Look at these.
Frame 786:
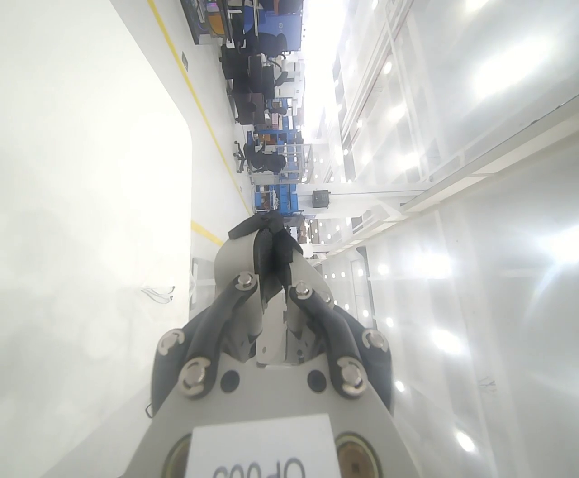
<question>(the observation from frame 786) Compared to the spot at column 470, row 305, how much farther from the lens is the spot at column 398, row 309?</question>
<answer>About 136 centimetres.</answer>
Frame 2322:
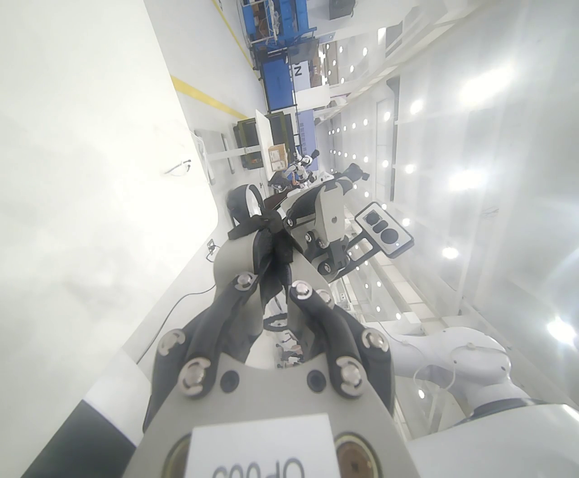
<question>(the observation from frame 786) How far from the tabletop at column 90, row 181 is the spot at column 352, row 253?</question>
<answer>roughly 735 centimetres</answer>
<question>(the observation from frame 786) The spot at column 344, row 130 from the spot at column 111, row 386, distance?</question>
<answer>712 centimetres or so.</answer>
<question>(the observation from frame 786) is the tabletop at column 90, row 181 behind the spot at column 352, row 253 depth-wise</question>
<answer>nope</answer>
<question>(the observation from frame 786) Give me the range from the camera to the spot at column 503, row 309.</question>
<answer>329 centimetres or so.</answer>
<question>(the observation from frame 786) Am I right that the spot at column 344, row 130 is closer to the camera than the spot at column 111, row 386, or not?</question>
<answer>nope</answer>
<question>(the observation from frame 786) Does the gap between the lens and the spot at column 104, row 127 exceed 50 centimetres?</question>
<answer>nope</answer>
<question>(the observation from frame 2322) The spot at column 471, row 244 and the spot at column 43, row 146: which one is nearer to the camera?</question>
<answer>The spot at column 43, row 146 is closer to the camera.</answer>
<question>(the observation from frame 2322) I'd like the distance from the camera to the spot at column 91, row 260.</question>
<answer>That's 22 centimetres.</answer>
